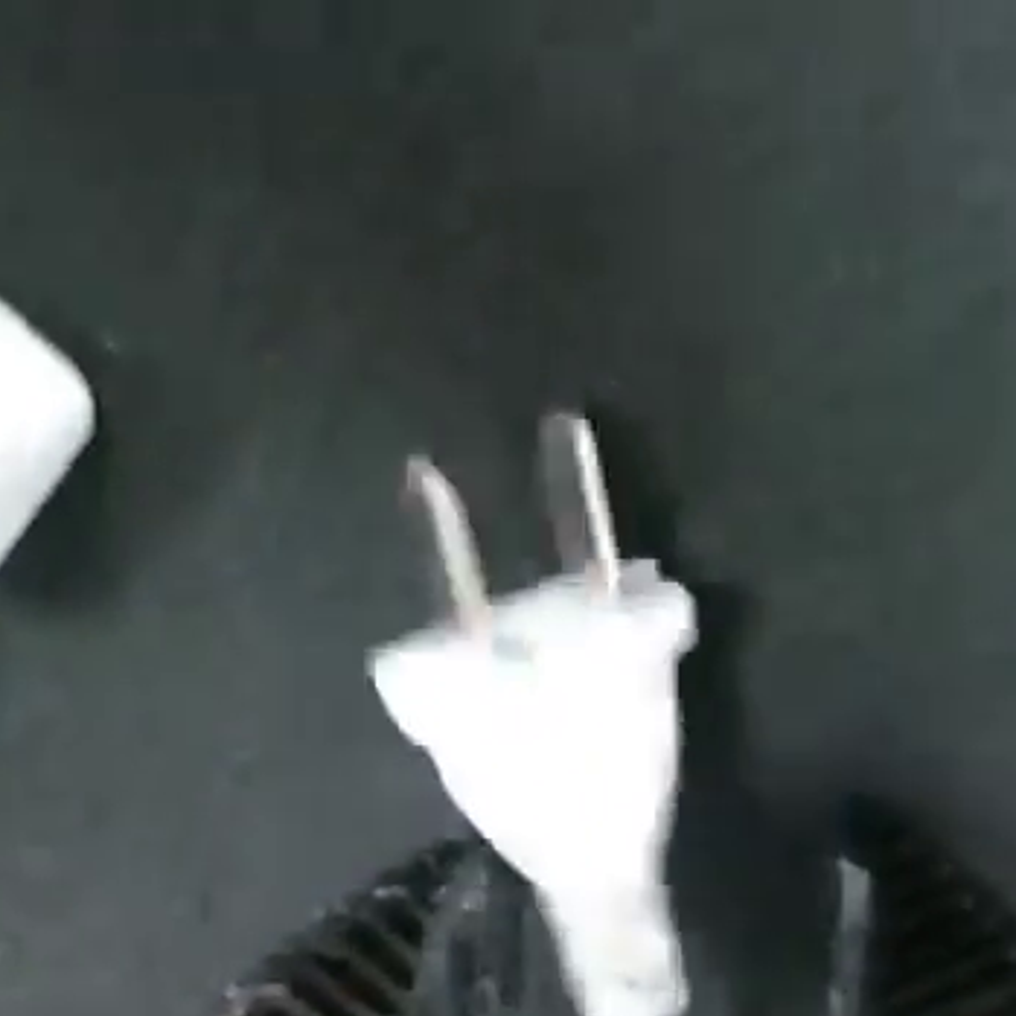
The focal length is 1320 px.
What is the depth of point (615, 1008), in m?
0.12
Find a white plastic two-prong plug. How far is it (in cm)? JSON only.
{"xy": [537, 700], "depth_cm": 10.5}
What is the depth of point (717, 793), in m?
0.12
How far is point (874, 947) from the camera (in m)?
0.11
